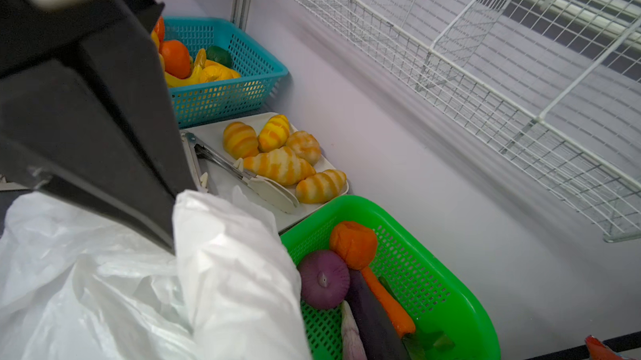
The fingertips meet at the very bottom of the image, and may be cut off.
Input: What is the remaining forward travel for the fingers to reach the onion located at (323, 269)?
Output: About 8.4 inches.
Input: my fingertips and the green basket located at (442, 307): how far apart?
Output: About 14.8 inches.
Input: Which way, and how far, should the hand shift sideways to be centered on the onion located at (323, 269)?
Output: Right: 2.2 inches.
